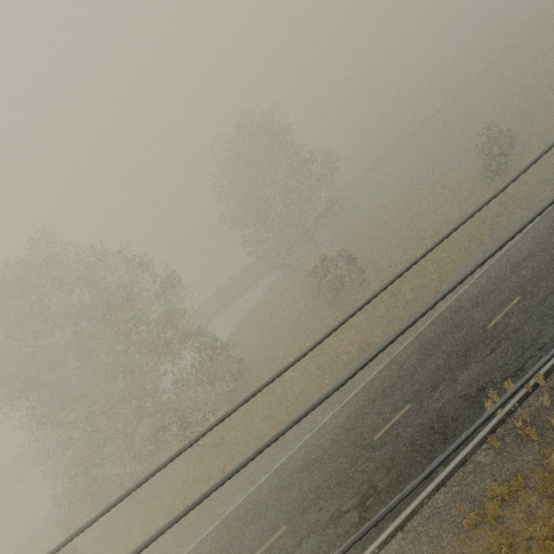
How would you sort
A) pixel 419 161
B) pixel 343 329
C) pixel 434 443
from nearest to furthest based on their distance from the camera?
pixel 434 443
pixel 343 329
pixel 419 161

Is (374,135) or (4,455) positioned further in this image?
(374,135)

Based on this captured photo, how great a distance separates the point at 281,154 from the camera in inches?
1340

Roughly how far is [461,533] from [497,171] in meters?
25.0

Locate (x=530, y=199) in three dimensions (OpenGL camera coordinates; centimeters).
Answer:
(1603, 488, -2531)

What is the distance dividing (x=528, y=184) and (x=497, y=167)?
162 inches

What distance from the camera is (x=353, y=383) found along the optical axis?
2249cm

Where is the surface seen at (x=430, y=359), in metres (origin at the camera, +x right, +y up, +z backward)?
(7.46, -4.02, -19.65)

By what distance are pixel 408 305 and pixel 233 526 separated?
49.3ft

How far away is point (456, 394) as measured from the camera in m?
17.0

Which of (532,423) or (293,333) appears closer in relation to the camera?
(532,423)

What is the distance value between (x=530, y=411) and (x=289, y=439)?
12.2 m

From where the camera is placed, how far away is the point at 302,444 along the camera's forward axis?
21009 millimetres

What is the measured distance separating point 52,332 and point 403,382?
57.0 feet

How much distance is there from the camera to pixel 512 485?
12803 millimetres

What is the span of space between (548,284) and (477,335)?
4.04 metres

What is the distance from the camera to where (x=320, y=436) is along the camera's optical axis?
67.6ft

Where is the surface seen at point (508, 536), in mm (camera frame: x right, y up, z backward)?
(7089, -7937, -11926)

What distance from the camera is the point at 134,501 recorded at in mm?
25546

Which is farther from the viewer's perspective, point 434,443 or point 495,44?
point 495,44

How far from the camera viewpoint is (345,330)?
27.3 meters

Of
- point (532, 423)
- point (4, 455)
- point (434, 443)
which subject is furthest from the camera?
point (4, 455)
